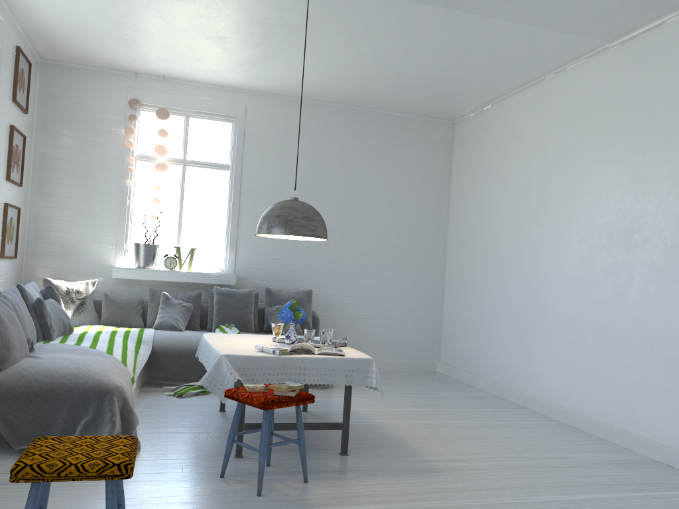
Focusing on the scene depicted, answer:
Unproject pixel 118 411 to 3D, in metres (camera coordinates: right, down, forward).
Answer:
(-1.52, 1.01, 4.04)

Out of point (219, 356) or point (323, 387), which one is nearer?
point (219, 356)

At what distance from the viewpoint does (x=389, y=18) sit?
5.36 m

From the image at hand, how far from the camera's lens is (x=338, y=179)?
8.19 meters

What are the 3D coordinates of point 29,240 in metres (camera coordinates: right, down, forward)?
(-3.75, -0.30, 7.11)

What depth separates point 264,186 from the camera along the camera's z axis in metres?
7.90

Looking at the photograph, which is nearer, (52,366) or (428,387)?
(52,366)

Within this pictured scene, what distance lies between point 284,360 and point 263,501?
1028 millimetres

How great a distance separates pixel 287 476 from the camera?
12.4 feet

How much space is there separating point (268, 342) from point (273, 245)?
3223 millimetres

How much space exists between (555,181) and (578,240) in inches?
30.5

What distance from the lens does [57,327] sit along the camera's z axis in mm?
5486

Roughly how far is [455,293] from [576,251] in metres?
2.57

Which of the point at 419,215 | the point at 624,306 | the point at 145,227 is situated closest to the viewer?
the point at 624,306

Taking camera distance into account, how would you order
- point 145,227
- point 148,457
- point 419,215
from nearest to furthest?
1. point 148,457
2. point 145,227
3. point 419,215

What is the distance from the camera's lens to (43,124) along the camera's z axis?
7.14 m

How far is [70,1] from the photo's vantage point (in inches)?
215

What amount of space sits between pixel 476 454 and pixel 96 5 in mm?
5220

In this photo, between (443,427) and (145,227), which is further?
(145,227)

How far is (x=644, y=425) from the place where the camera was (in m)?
4.89

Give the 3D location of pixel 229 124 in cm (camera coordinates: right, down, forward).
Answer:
(-146, -187, 784)

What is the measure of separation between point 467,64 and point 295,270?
3.43 meters

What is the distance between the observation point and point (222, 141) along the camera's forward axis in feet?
25.6
